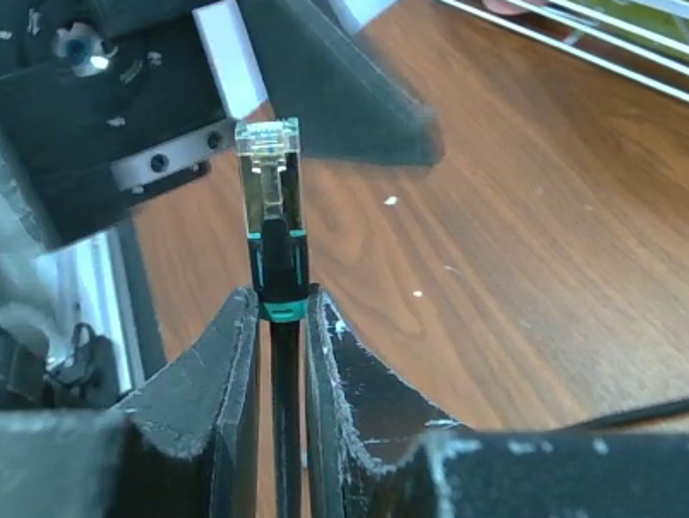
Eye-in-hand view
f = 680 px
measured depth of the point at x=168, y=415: 3.1 inches
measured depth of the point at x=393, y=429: 3.0 inches
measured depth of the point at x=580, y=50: 19.1 inches
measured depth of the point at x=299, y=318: 5.1 inches
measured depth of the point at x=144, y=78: 7.7 inches
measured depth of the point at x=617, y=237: 15.9 inches
